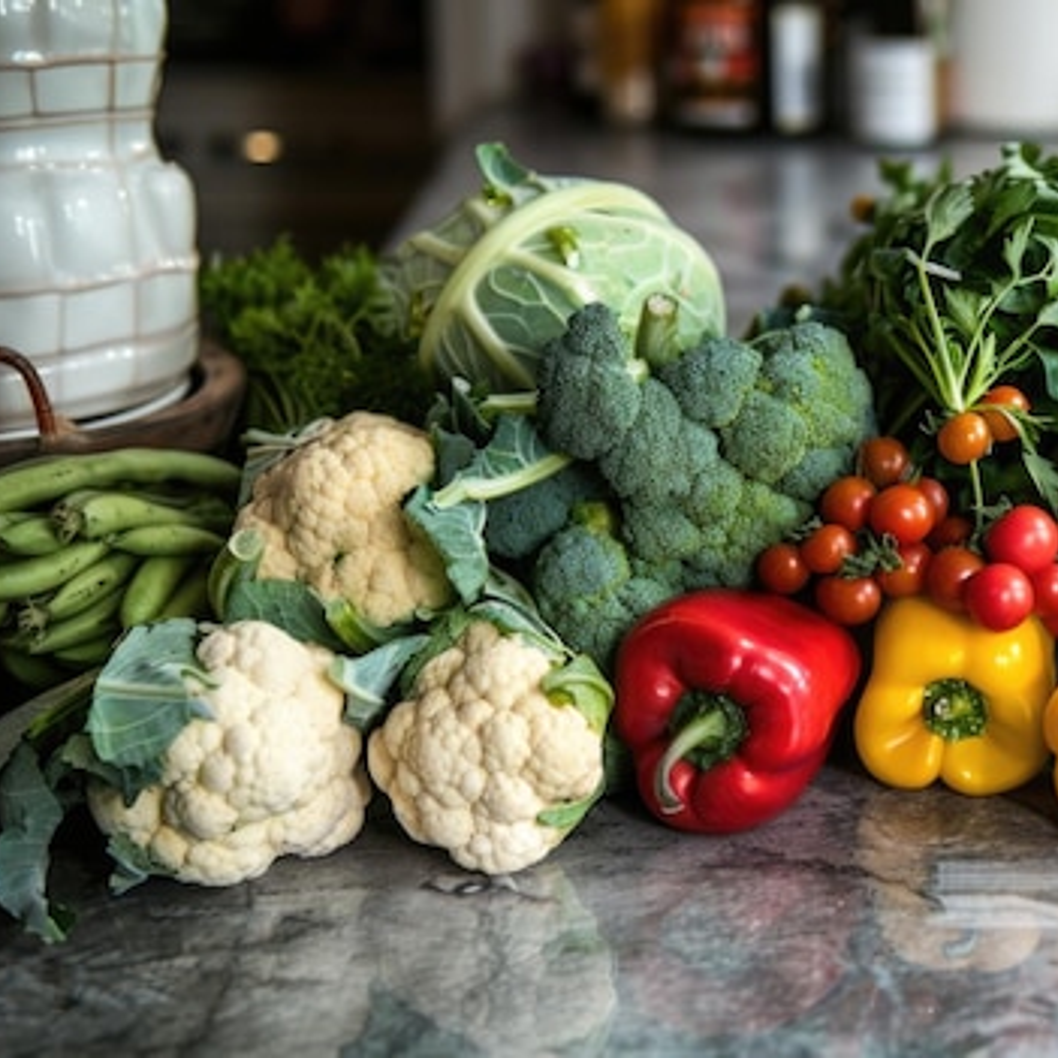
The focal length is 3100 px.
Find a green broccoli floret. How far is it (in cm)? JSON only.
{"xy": [685, 459], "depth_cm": 110.4}
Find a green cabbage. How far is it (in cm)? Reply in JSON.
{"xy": [544, 269], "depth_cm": 118.6}
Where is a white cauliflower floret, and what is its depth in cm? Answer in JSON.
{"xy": [248, 764], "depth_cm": 104.8}
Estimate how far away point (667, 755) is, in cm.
108.7
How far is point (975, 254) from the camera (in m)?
1.177
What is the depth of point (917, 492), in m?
1.120
